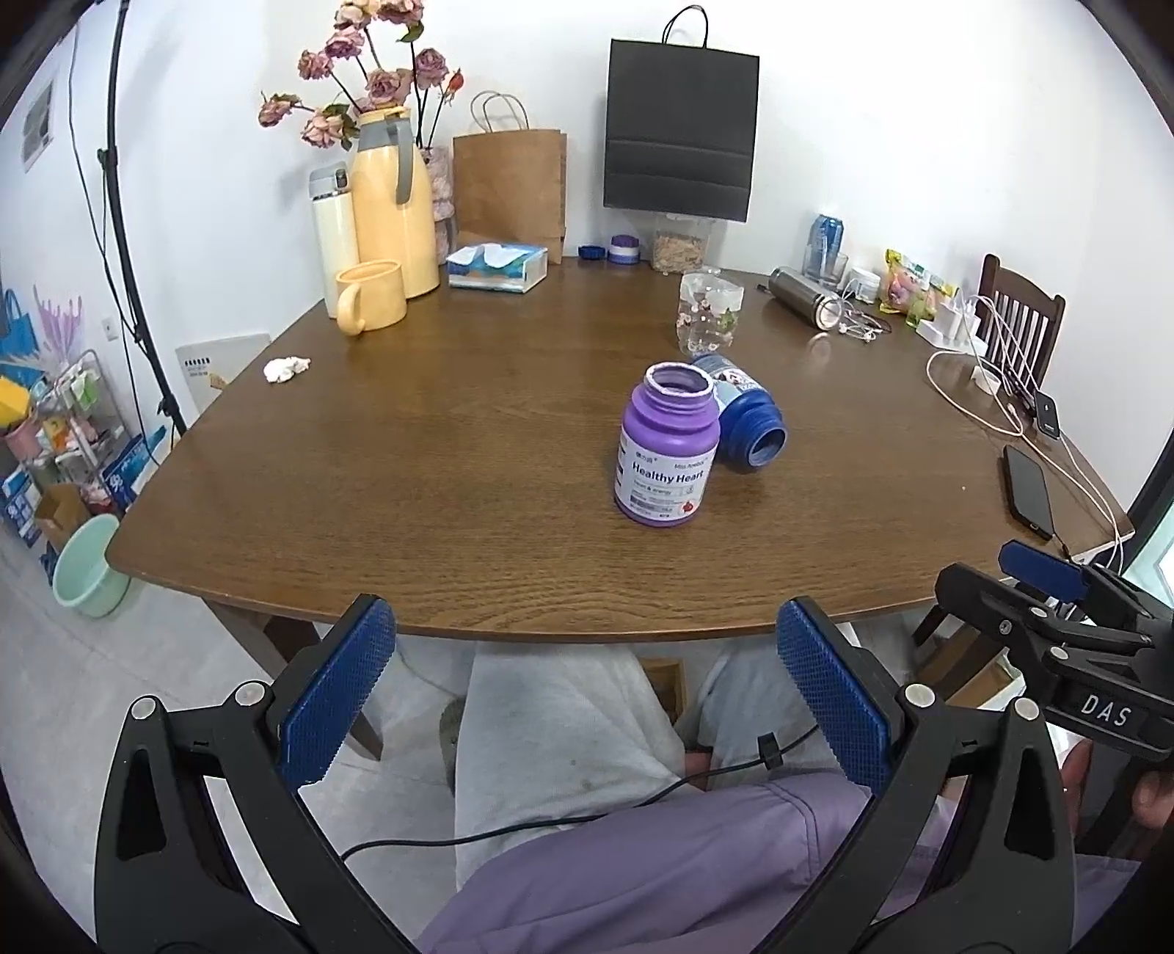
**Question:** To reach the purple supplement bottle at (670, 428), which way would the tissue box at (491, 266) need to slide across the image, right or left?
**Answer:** Right

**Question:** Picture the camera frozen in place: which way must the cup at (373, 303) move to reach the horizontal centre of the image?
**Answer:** Right

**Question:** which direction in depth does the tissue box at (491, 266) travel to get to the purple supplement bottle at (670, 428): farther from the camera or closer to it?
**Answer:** Closer

